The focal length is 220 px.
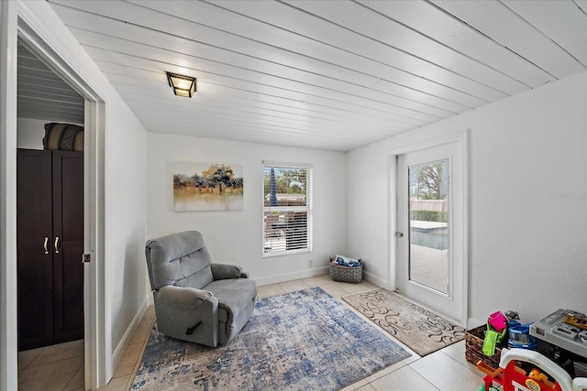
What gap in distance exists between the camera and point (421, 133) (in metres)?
2.82

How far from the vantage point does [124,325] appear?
2076 millimetres

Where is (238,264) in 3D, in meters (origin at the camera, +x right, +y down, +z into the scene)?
(-0.84, 1.06, 3.44)

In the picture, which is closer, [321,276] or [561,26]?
[561,26]

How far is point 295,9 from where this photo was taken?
1047 millimetres

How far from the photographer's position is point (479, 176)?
2.23 m

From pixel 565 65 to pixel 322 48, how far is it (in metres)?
1.68

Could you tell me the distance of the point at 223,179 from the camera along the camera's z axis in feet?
10.9

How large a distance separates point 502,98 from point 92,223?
3531 mm

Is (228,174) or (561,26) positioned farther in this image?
(228,174)

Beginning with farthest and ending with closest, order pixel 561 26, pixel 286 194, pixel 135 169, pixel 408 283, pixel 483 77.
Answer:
1. pixel 286 194
2. pixel 408 283
3. pixel 135 169
4. pixel 483 77
5. pixel 561 26

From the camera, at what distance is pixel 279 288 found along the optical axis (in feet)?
11.3

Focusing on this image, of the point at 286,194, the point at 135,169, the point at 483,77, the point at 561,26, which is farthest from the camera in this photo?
the point at 286,194

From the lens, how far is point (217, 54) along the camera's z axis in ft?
4.50

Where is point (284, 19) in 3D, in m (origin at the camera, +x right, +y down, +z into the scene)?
(-0.04, -0.87, 1.11)

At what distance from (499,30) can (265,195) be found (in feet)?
10.1

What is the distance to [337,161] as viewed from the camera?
4.20m

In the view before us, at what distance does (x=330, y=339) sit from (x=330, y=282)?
1.52m

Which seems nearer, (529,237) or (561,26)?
(561,26)

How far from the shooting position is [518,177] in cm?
195

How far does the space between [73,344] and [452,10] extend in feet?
12.5

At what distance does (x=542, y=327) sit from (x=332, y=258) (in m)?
2.79

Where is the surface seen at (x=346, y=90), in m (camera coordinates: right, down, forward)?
(0.43, -0.86, 1.83)
